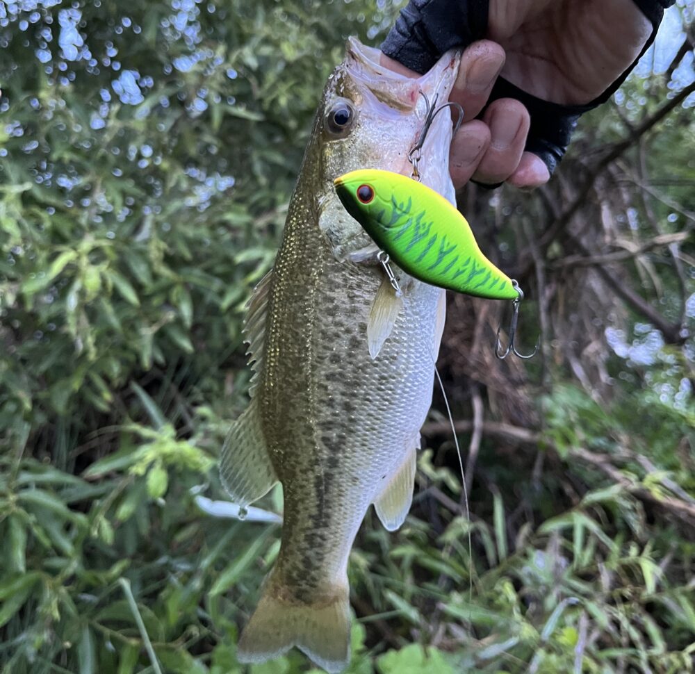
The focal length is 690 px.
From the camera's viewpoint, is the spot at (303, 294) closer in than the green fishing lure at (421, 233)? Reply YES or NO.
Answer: NO.
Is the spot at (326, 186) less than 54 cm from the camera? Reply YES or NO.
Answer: YES.
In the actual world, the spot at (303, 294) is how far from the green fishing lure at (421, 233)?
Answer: About 78 mm.
